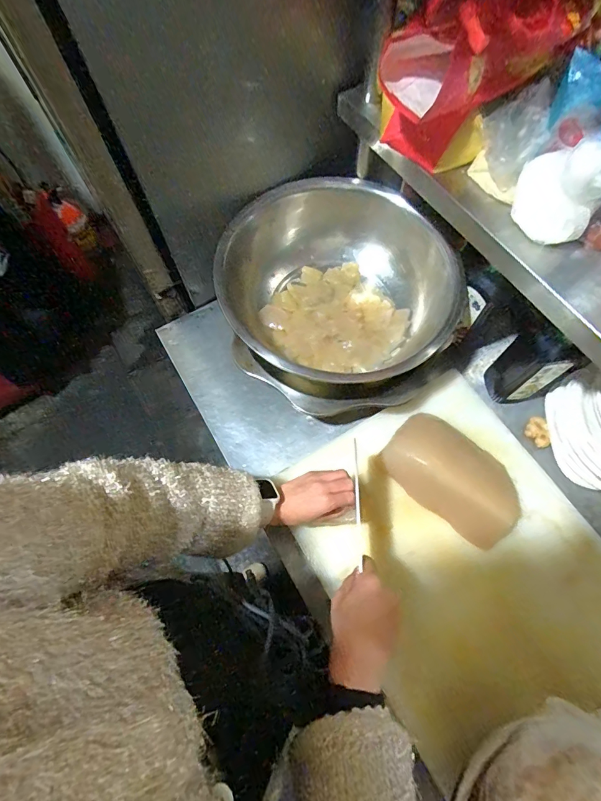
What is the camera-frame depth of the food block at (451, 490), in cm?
60.9
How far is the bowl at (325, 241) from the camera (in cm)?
66.1
